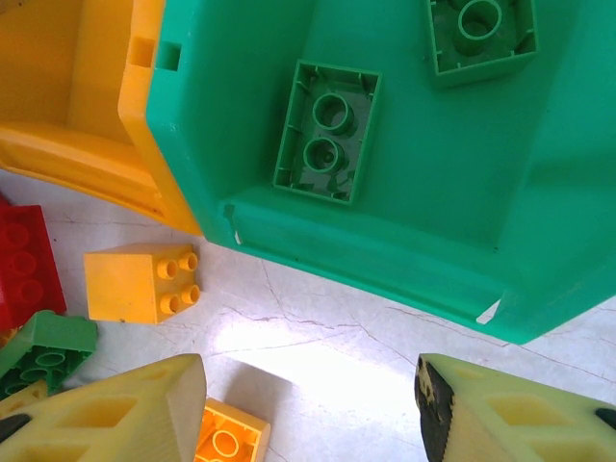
If the green brick at x=52, y=346 swapped spots with whatever lies at the centre of the frame, would the green brick at x=52, y=346 head left or right?
Right.

To tow the green brick at x=52, y=346 further from the centre of the photo, which side of it should the rope be tied to, right or left?
Left.

Starting at the middle of the photo, does the path to the orange bin at x=78, y=57 head away from or towards the left border?
Towards.

